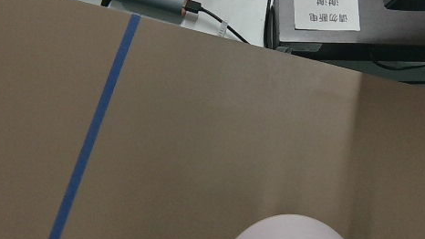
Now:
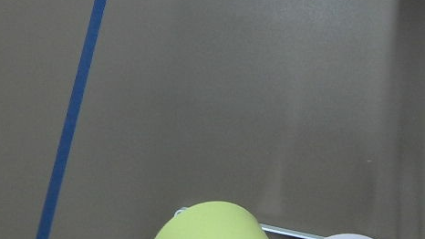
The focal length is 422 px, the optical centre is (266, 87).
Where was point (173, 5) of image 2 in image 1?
[171, 95]
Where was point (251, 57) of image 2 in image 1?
[233, 143]
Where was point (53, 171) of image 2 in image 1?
[52, 233]
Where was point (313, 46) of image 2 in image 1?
[285, 137]
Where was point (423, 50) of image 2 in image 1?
[374, 147]
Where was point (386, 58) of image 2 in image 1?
[344, 152]
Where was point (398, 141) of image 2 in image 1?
[350, 223]
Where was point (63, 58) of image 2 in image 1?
[72, 133]
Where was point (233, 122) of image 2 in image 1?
[214, 198]
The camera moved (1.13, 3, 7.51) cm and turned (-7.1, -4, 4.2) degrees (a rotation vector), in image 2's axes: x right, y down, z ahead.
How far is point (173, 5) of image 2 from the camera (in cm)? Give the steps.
In image 1: (171, 95)
Lens distortion: small
Corrected for the turn = (171, 95) rotated by (7.1, 4, -4.2) degrees = (200, 49)
Disparity in y = 49 - 5 = 44 px
Pixels from centre = 49 - 87 = -38 px
Depth = (focal length * move down - pixels from centre * move ahead) / disparity = (422 * 3 - (-38) * 7.51) / 44 = (1266 - (-285.38)) / 44 = 1551.38 / 44 = 35.3 cm
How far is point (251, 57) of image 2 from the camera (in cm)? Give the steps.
In image 1: (233, 143)
Lens distortion: small
Corrected for the turn = (233, 143) rotated by (7.1, 4, -4.2) degrees = (265, 91)
Disparity in y = 91 - 57 = 34 px
Pixels from centre = 91 - 87 = 4 px
Depth = (focal length * move down - pixels from centre * move ahead) / disparity = (422 * 3 - 4 * 7.51) / 34 = (1266 - 30.04) / 34 = 1235.96 / 34 = 36.4 cm
